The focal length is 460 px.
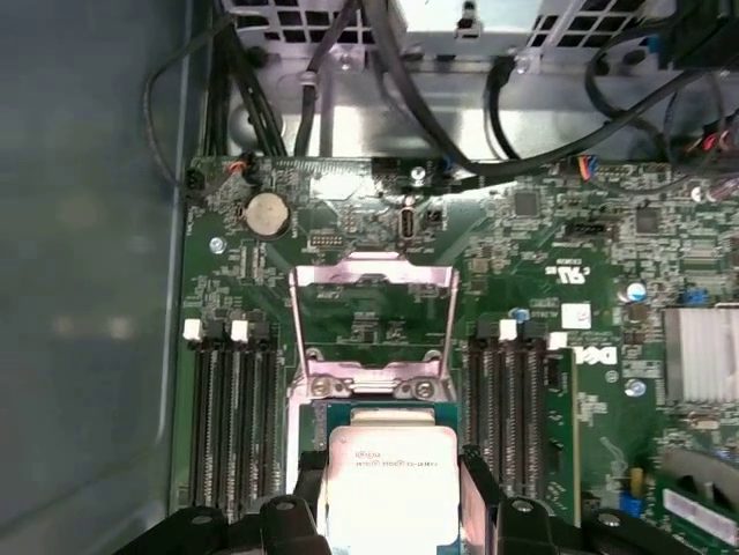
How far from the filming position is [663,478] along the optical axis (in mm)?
179

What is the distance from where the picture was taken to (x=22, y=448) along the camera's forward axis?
4.74 inches

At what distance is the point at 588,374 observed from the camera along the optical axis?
210 mm

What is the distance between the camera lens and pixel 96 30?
0.493 feet

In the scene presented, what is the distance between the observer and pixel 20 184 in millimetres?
116

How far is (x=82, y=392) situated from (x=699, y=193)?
0.897 feet

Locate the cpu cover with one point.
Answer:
(372,269)

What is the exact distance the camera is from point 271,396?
0.205 meters

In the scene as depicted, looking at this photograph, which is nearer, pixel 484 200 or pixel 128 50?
pixel 128 50

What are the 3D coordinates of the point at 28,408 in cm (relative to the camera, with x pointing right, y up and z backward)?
(-9.1, -3.4, -12.2)

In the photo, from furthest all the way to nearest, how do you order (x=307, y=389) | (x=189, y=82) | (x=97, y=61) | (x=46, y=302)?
1. (x=189, y=82)
2. (x=307, y=389)
3. (x=97, y=61)
4. (x=46, y=302)

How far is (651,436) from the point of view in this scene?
0.206m

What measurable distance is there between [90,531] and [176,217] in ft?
0.423

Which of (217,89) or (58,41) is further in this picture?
(217,89)

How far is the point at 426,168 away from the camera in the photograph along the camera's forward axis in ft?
0.725

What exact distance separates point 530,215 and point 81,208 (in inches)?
7.24

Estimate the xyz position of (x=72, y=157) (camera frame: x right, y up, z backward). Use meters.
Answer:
(-0.090, 0.038, -0.138)

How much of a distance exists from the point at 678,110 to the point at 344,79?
171mm
